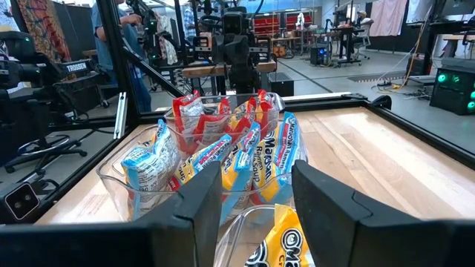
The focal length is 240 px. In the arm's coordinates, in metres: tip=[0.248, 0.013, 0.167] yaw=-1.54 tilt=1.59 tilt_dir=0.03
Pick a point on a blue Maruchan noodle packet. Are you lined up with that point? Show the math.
Blue Maruchan noodle packet: at (236, 167)
Spot straight below the gripper: below the picture
Error right in the picture ≈ -0.019 m
Error up in the picture ≈ 0.156 m
Picture right, in the arm's axes = (cos(yaw), sin(yaw)) = (cos(-1.54), sin(-1.54)) = (0.031, -1.000)
Picture up, in the arm's axes = (-sin(yaw), cos(yaw)) = (1.000, 0.031)
Move = error right · picture right + error up · picture up = -0.019 · (0.031, -1.000) + 0.156 · (1.000, 0.031) = (0.155, 0.024) m
New position = tip + move = (0.248, 0.013) + (0.155, 0.024) = (0.403, 0.037) m
Length of the move = √(0.155² + 0.024²) = 0.157 m
Lined up (within 0.02 m)? 0.157 ≥ 0.02, so no
